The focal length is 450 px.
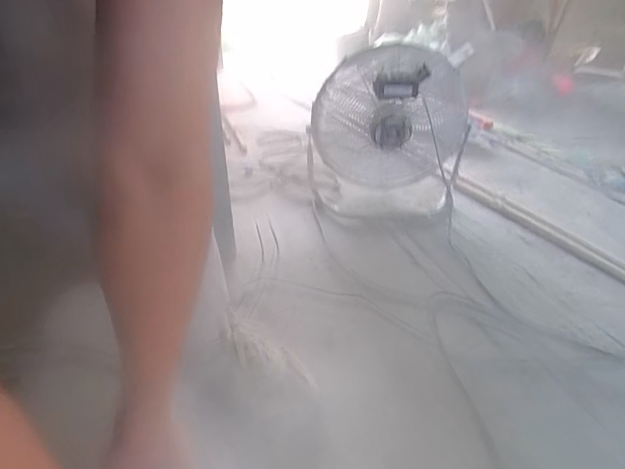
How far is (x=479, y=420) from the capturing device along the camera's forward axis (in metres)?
0.695

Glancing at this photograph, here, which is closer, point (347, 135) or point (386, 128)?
point (386, 128)

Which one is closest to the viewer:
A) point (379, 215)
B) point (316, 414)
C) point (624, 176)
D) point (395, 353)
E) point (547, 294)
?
point (316, 414)

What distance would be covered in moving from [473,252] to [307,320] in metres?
0.485

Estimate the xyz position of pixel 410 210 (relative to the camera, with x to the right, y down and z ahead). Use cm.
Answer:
(30.4, -7.5, 139.2)

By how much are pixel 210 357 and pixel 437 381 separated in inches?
14.96

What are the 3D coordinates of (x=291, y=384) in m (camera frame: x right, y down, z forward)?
(-0.033, 0.238, 0.709)

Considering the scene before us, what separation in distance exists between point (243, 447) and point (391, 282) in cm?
55.6

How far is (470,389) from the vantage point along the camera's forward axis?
0.741 meters

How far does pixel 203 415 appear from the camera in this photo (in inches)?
21.97

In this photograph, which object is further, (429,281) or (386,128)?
(386,128)

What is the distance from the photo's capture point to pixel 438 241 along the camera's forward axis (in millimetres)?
1205

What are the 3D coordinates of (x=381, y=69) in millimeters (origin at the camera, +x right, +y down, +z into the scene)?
(186, -446, 1211)

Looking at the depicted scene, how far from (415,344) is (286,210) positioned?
710mm

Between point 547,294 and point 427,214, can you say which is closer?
point 547,294

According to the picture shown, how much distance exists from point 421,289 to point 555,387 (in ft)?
1.025

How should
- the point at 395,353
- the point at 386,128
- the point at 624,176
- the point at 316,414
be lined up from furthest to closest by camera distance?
the point at 624,176 → the point at 386,128 → the point at 395,353 → the point at 316,414

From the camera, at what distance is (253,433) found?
58.7 cm

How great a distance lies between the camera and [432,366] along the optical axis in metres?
0.777

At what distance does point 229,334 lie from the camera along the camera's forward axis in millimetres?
706

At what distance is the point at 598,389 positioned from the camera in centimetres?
75.4

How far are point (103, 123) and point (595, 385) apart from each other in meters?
0.843

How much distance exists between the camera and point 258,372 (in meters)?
0.696
